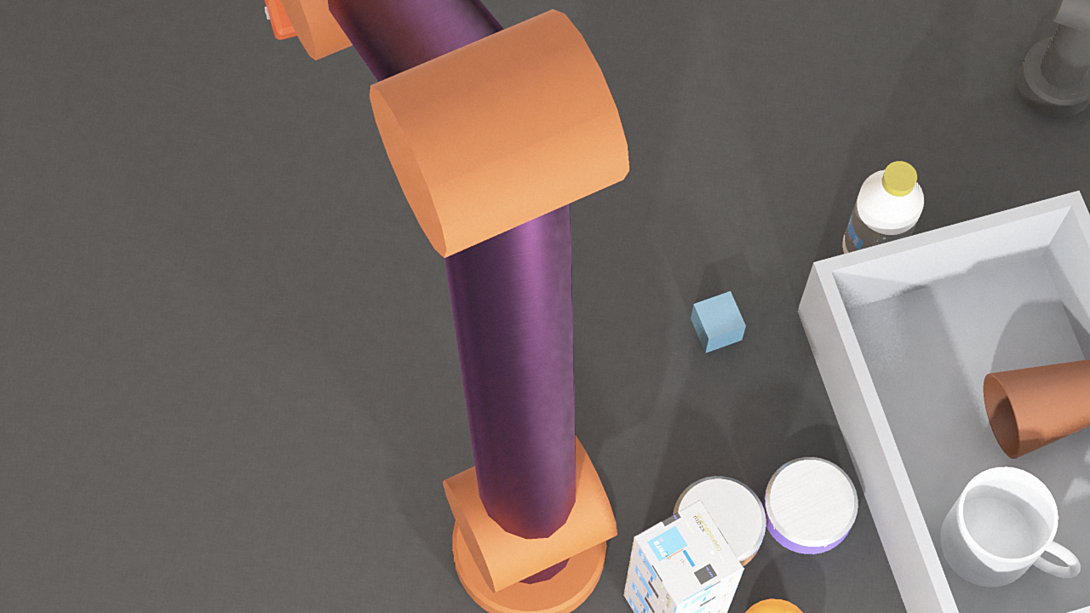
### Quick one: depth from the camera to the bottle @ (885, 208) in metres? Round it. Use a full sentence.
The bottle @ (885, 208) has a depth from the camera of 1.9 metres.

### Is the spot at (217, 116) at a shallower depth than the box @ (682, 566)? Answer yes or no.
no

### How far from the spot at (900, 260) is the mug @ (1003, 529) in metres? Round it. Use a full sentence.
Measured in 3D, the distance from the mug @ (1003, 529) to the spot at (900, 260) is 0.3 metres.

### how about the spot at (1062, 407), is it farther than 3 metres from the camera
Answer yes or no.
no

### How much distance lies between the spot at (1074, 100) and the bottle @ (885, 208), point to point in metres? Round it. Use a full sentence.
The straight-line distance between the spot at (1074, 100) and the bottle @ (885, 208) is 0.3 metres.

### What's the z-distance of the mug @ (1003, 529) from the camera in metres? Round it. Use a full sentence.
Seen from the camera, the mug @ (1003, 529) lies at a depth of 1.9 metres.

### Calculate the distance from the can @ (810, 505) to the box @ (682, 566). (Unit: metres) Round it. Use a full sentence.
The distance of the can @ (810, 505) from the box @ (682, 566) is about 0.2 metres.

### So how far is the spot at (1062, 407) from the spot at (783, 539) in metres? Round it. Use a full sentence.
The actual distance between the spot at (1062, 407) and the spot at (783, 539) is close to 0.3 metres.

